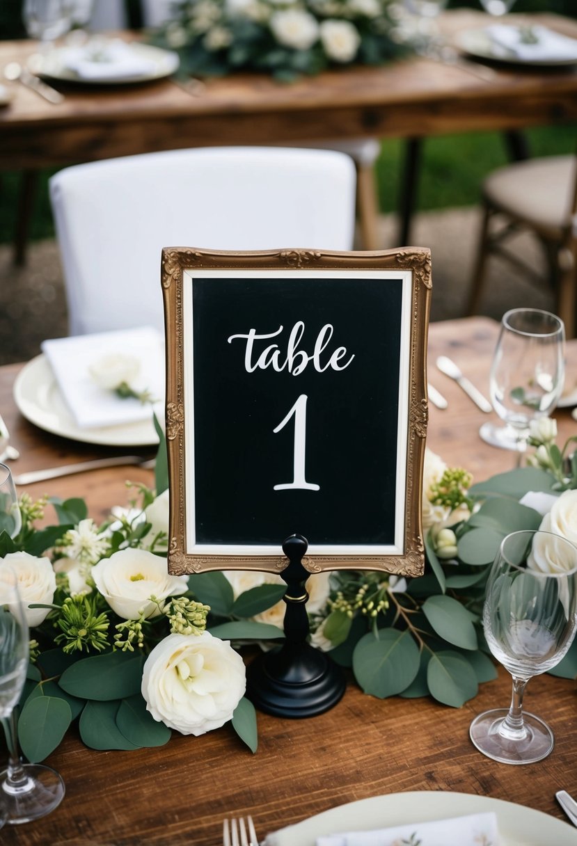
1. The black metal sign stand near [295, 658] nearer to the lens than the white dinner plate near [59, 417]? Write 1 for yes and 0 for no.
1
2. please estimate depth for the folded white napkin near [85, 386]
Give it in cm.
181.0
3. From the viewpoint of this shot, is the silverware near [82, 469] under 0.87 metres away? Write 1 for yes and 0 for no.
0
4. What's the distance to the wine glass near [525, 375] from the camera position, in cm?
169.2
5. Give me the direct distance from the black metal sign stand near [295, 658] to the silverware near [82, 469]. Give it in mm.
444
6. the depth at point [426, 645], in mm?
1407
